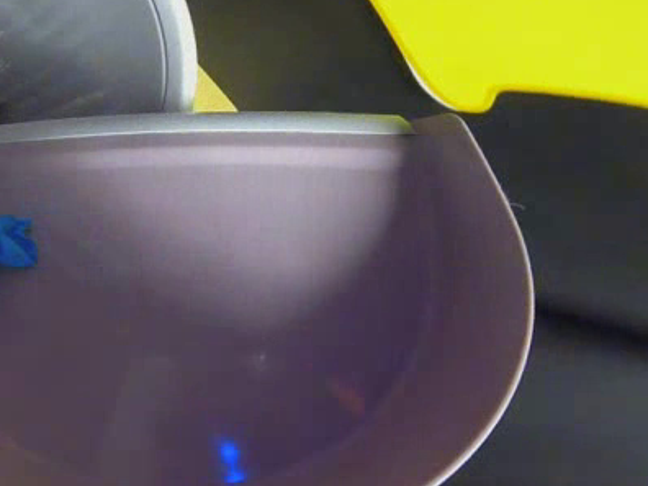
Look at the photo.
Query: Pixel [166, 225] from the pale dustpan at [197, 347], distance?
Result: Around 4.9 centimeters.
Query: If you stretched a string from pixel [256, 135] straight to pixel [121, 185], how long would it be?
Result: Around 5.1 centimeters.
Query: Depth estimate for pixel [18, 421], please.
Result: Around 13.6 centimeters.
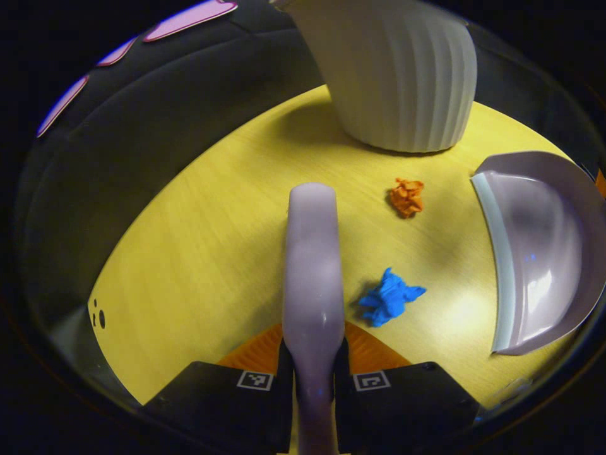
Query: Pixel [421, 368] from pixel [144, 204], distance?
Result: Around 42.6 centimeters.
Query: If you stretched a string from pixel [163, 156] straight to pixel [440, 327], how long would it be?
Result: Around 42.8 centimeters.
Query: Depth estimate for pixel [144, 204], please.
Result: Around 28.3 centimeters.
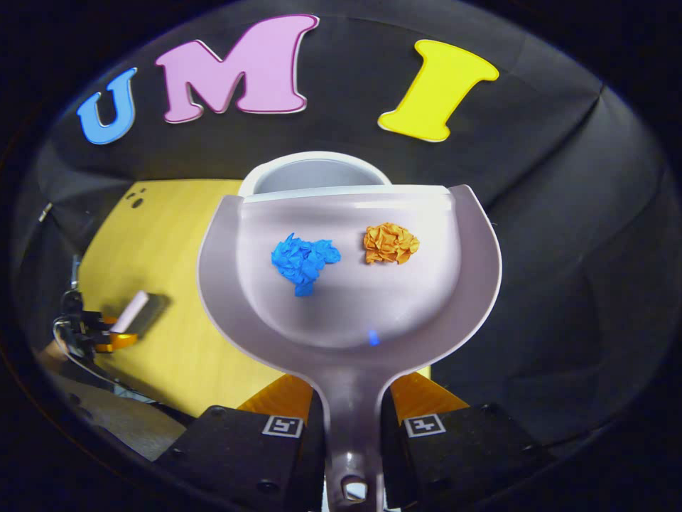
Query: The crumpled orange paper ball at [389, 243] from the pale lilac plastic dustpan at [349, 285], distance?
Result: Around 4.6 centimeters.
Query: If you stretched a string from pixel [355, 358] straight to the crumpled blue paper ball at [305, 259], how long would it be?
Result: Around 8.9 centimeters.
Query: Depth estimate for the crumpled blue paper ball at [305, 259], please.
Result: Around 17.1 centimeters.
